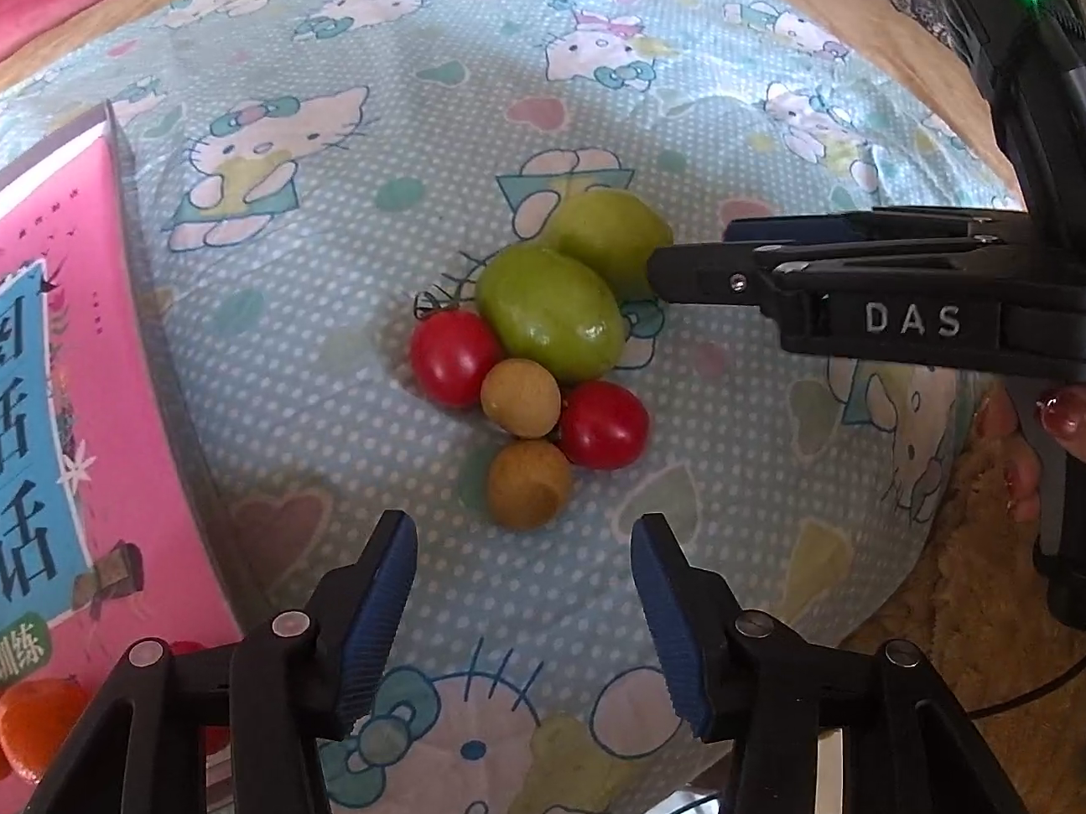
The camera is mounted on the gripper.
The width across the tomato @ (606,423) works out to 2.9 centimetres.
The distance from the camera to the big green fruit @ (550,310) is 15.9 centimetres.
